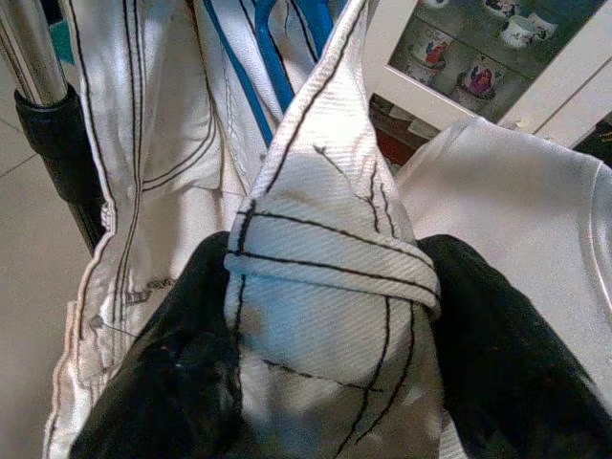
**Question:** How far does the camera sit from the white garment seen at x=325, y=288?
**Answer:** About 6.0 cm

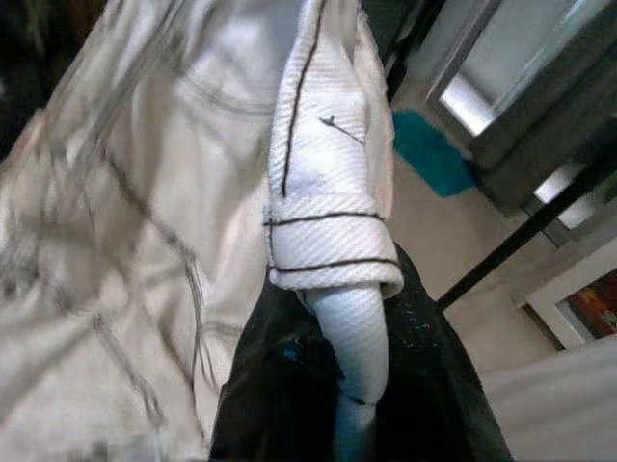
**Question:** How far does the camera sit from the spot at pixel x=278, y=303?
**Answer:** About 6.7 cm

